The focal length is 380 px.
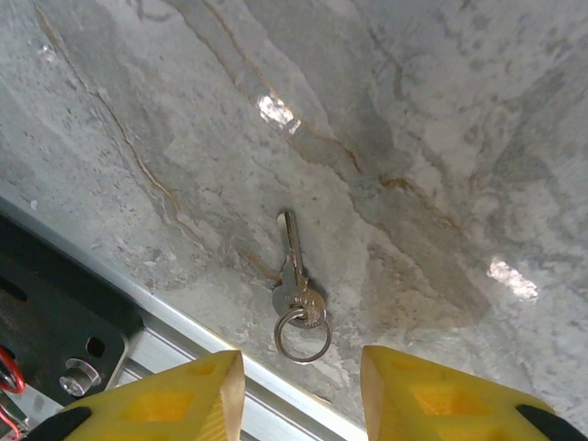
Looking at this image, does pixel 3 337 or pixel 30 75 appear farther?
pixel 3 337

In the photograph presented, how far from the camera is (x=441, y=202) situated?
7.9 cm

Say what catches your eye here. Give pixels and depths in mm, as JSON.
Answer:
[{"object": "aluminium rail", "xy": [182, 330], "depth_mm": 124}, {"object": "key", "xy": [292, 269], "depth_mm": 98}]

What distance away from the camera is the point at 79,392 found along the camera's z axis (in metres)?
0.137

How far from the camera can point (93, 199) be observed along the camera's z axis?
0.351ft

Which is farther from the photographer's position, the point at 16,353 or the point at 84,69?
the point at 16,353

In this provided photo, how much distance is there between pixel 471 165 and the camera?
0.242ft

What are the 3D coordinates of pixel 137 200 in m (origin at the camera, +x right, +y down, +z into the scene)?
(-0.042, -0.005, 0.103)

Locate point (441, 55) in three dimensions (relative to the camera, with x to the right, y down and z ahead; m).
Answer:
(0.026, -0.029, 0.066)

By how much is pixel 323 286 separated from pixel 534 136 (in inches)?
2.26

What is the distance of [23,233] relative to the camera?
122 mm

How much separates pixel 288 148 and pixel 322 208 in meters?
0.016

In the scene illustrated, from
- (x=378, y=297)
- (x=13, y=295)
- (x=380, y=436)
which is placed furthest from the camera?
(x=13, y=295)

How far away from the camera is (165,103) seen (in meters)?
0.086

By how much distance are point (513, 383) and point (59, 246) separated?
0.138 m

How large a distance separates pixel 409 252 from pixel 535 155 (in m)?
0.032

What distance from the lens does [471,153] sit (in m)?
0.073

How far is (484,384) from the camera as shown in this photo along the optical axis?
0.070 metres
